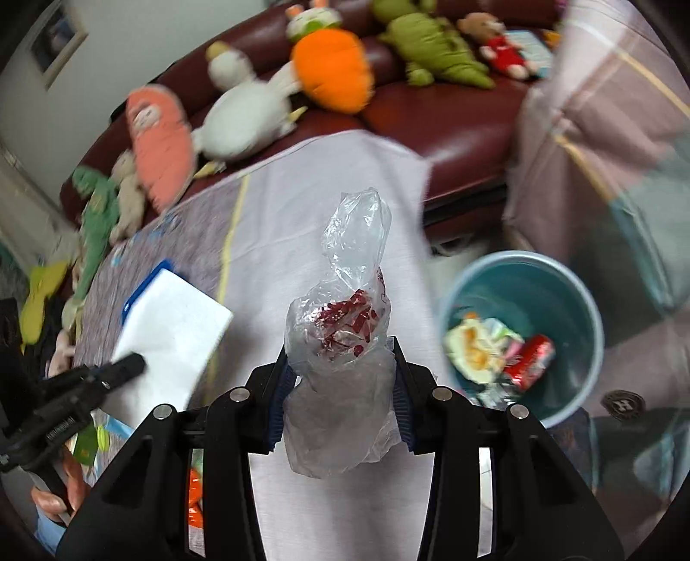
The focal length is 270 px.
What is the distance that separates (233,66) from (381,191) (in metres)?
0.77

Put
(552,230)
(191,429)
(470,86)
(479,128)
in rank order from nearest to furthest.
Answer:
(191,429), (552,230), (479,128), (470,86)

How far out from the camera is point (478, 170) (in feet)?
1.62

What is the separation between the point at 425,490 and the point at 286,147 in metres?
0.74

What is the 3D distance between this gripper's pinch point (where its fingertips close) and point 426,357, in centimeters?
12.9

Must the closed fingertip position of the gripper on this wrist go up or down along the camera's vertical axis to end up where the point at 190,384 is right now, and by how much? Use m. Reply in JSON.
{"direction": "down", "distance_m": 0.044}

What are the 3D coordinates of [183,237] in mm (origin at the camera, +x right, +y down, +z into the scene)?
(-331, -85, 481)

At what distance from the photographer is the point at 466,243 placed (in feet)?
2.67

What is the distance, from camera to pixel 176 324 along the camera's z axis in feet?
0.56

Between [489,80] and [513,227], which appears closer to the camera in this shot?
[513,227]

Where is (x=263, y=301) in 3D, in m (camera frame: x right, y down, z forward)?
(-0.096, 0.029, 0.319)

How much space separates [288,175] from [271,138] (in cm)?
28.0

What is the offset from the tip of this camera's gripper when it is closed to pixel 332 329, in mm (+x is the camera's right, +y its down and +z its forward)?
(-4, -17, -33)

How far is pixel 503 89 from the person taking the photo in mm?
508

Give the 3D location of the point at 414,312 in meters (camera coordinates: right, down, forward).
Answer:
(0.072, 0.034, 0.253)

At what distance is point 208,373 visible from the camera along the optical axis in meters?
0.29

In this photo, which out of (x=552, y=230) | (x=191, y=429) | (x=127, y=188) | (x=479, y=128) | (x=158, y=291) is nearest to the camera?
(x=191, y=429)

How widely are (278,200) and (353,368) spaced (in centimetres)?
37.9

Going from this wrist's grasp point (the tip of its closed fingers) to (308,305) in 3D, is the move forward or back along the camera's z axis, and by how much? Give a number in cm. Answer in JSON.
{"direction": "back", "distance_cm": 2.5}

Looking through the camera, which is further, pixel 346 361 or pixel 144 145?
pixel 144 145

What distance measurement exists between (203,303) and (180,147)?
0.87 m

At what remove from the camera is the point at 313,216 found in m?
0.37

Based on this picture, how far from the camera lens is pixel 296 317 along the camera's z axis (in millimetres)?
103

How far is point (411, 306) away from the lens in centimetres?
25.7

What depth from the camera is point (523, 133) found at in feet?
1.08

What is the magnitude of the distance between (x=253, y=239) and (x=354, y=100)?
591 mm

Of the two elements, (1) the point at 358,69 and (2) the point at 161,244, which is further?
(1) the point at 358,69
